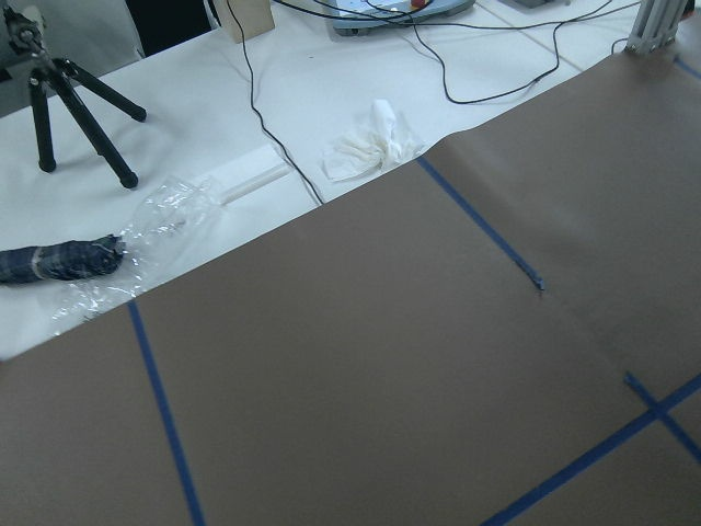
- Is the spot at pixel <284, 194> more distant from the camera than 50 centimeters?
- yes
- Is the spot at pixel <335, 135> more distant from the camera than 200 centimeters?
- no
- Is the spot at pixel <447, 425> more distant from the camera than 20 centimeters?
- yes
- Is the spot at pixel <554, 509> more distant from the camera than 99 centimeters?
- no
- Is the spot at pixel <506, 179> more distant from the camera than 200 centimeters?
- no
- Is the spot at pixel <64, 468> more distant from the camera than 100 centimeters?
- no
